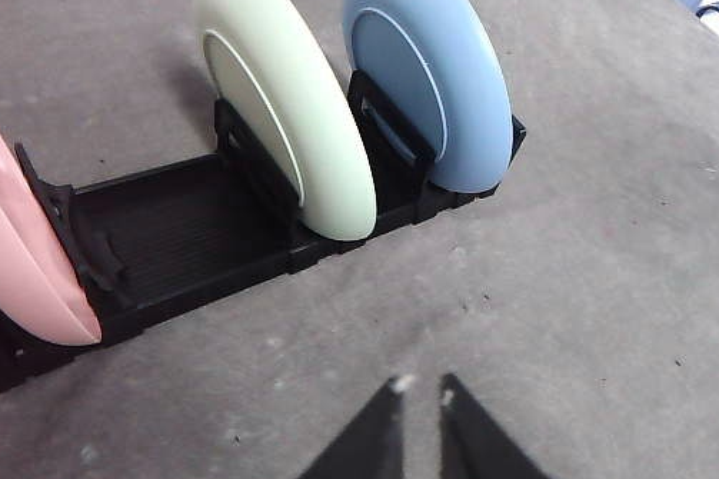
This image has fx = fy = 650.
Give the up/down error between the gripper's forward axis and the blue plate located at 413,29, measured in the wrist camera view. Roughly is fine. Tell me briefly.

Looks like 53 millimeters up.

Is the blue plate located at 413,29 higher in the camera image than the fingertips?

Yes.

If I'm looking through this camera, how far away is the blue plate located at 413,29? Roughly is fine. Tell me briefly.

Close to 411 millimeters.

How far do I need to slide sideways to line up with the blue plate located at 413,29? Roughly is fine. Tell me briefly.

From here, 7 millimeters left.

